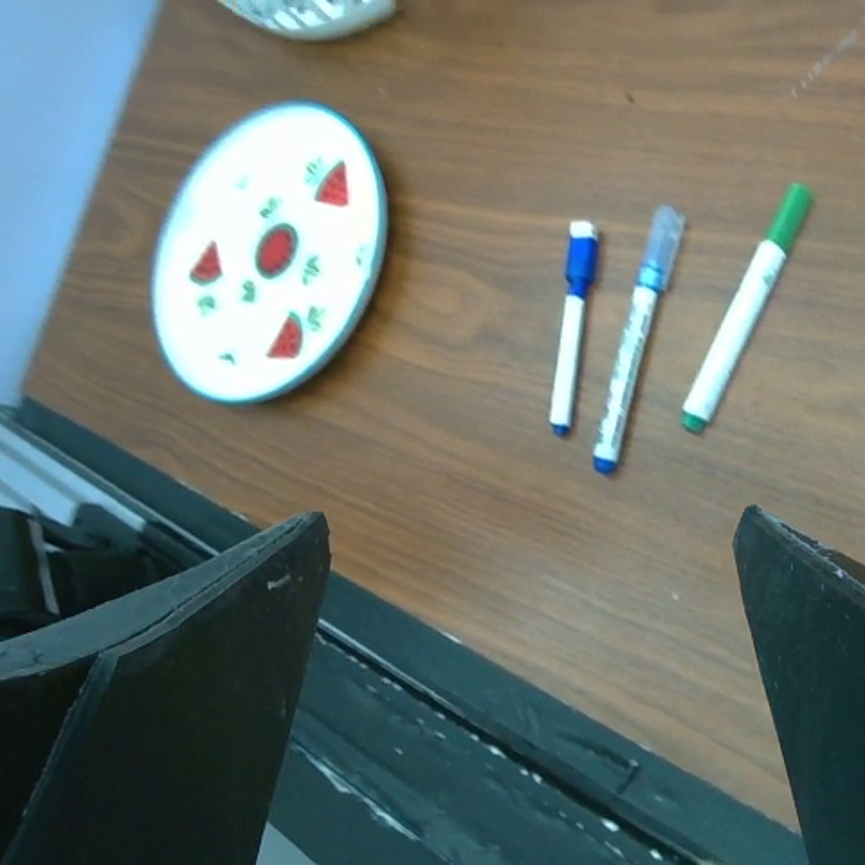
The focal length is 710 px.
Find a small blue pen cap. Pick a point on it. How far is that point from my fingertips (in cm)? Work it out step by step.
Where the fingertips would meet: pixel (528, 529), depth ~ 14.9 cm
Small blue pen cap: pixel (582, 233), depth ~ 36.8 cm
Forward = object depth - fingertip depth = 36.8 - 14.9 = 21.9 cm
Right of the fingertips ~ 2.6 cm
Down from the fingertips ~ -12.7 cm
Distance = sqrt(forward**2 + right**2 + down**2) = sqrt(21.9**2 + 2.6**2 + (-12.7)**2) = 25.4 cm
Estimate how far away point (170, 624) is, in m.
0.087
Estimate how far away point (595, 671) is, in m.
0.340
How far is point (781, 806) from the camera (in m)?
0.295
